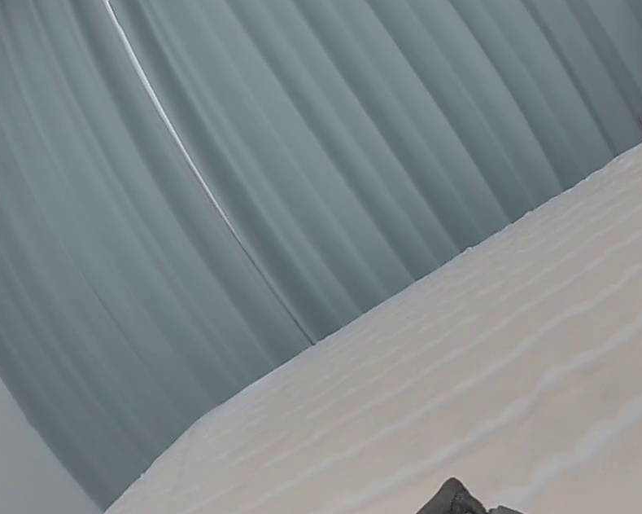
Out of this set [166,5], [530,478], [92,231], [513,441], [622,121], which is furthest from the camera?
[92,231]

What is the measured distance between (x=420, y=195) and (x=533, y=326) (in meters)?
1.023

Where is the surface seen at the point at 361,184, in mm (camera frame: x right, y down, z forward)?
(123, -230, 1358)

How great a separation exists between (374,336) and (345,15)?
107.2 centimetres

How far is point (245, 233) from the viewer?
59.17 inches

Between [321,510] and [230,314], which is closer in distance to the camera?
[321,510]

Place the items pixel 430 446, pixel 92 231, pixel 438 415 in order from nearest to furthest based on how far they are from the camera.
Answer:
pixel 430 446
pixel 438 415
pixel 92 231

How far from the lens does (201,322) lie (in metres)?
1.619

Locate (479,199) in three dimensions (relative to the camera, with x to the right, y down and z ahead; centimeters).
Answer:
(48.3, -18.8, 125.0)

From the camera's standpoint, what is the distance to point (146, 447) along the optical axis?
6.072ft

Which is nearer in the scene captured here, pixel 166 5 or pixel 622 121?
pixel 622 121

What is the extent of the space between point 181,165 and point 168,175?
0.067 metres

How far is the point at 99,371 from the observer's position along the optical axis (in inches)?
72.47

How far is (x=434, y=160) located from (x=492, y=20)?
48.7 centimetres

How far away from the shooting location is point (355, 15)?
50.56 inches

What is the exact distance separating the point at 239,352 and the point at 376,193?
2.506 feet

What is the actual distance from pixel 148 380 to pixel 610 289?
1825 mm

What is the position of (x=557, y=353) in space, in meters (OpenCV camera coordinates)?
(0.160, 0.067, 0.254)

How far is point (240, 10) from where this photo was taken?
1.390m

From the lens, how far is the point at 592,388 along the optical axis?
19.3 centimetres

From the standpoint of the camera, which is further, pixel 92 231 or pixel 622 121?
pixel 92 231

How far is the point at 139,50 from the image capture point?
152.4 cm

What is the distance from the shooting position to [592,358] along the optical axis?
21.8 cm
